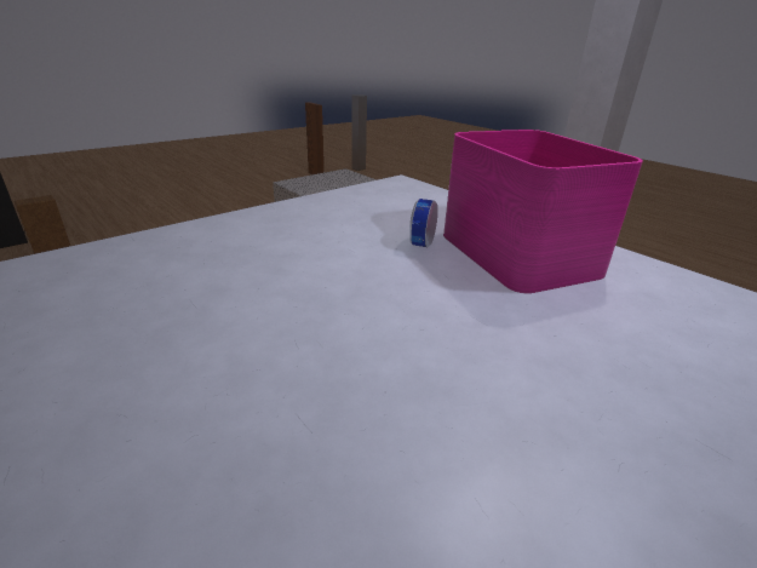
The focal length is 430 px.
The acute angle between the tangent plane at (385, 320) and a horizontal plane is 0 degrees.
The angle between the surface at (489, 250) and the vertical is 0 degrees.
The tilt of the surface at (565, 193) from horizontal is 90 degrees.
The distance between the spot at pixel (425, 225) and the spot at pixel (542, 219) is 20 cm.
